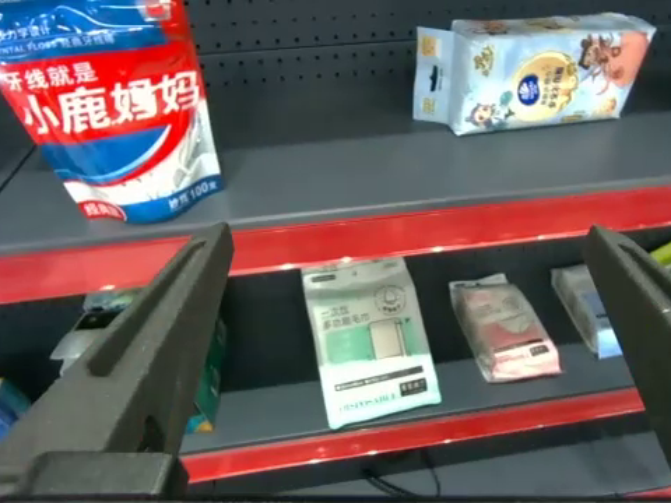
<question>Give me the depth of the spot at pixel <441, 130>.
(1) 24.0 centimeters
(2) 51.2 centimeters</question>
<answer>2</answer>
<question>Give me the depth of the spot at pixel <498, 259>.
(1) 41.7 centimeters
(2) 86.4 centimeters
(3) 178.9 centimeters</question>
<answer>2</answer>
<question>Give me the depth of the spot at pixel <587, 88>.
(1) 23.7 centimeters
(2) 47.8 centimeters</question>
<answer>2</answer>
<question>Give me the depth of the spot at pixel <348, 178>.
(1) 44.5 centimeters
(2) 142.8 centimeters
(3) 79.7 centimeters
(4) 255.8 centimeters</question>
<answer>1</answer>
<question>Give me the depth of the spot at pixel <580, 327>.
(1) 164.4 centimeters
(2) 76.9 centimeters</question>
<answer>2</answer>
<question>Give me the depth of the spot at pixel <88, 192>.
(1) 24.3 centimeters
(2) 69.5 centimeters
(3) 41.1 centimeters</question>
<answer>3</answer>
